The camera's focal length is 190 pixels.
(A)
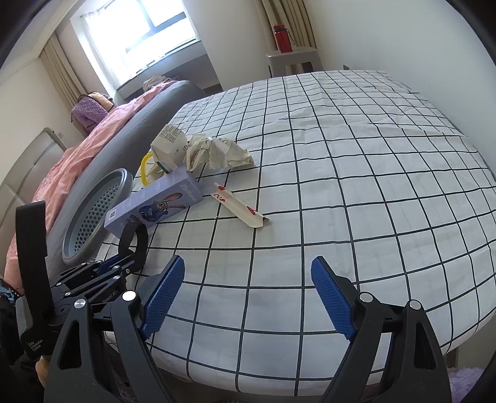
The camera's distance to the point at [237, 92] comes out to 49.9 cm.
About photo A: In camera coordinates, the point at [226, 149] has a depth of 21.6 cm.
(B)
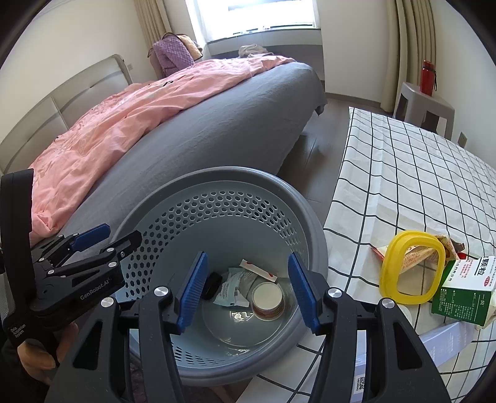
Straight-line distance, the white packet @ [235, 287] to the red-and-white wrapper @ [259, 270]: 6.2 cm.
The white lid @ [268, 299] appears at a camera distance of 30.2 cm.
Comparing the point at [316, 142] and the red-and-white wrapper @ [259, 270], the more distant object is the point at [316, 142].
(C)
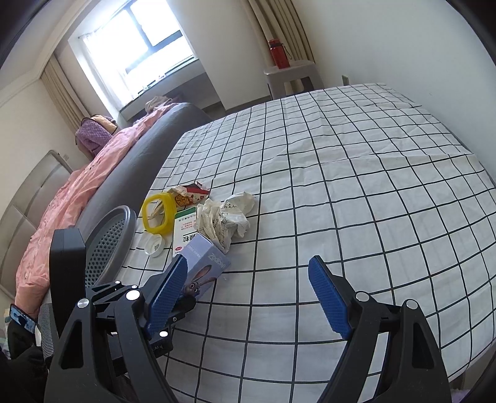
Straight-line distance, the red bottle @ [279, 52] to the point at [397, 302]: 113.3 cm.
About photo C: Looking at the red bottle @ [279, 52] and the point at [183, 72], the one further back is the point at [183, 72].
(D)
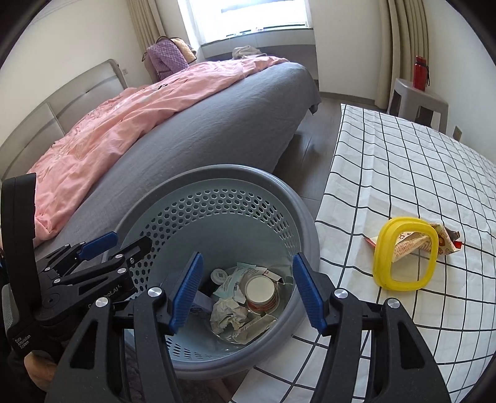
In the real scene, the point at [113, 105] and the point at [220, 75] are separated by 135.9 cm, point to point.
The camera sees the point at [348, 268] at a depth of 15.7 cm.
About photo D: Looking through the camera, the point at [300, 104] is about 78.8 cm away.
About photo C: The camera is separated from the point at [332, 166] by 25.6 cm.
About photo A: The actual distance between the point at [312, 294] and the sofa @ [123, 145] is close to 73.3 cm.
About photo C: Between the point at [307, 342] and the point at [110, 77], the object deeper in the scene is the point at [110, 77].
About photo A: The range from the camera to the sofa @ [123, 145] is 56.7 cm.
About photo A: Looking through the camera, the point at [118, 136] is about 60.1 cm away.
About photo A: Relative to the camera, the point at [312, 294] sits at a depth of 13.5 cm.
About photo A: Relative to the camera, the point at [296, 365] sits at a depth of 10.1 cm.
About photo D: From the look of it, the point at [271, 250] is 31.7 cm from the camera.
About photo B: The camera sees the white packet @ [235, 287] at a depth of 36.1 cm.
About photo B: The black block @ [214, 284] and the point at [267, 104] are 49.1 cm apart.
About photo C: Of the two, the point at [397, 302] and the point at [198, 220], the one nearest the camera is the point at [397, 302].
